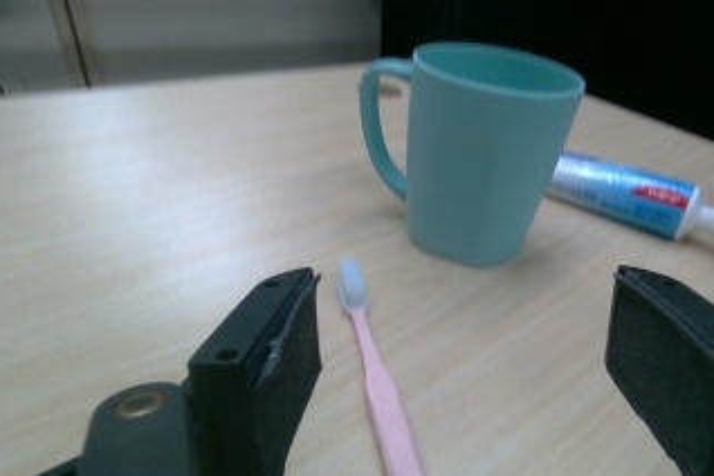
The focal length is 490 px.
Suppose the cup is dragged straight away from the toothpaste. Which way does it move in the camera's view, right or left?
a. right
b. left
b
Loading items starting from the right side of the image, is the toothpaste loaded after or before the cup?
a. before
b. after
a
